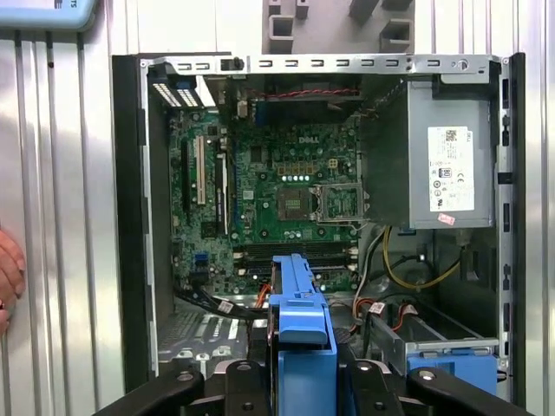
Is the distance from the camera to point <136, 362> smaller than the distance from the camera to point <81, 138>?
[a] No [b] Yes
b
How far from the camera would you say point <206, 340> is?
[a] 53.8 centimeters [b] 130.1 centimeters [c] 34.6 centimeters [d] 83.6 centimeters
c
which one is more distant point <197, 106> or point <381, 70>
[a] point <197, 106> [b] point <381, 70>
a
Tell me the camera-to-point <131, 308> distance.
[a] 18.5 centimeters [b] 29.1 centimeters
b
